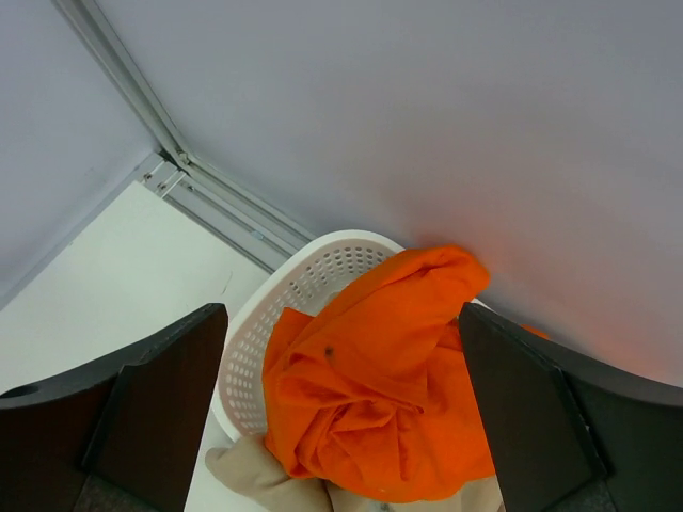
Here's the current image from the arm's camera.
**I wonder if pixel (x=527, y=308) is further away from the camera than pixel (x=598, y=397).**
yes

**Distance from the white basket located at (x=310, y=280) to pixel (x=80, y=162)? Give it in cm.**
~33.7 centimetres

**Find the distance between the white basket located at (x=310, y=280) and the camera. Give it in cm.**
~45.3 centimetres

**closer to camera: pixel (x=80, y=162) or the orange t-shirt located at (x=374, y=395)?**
the orange t-shirt located at (x=374, y=395)

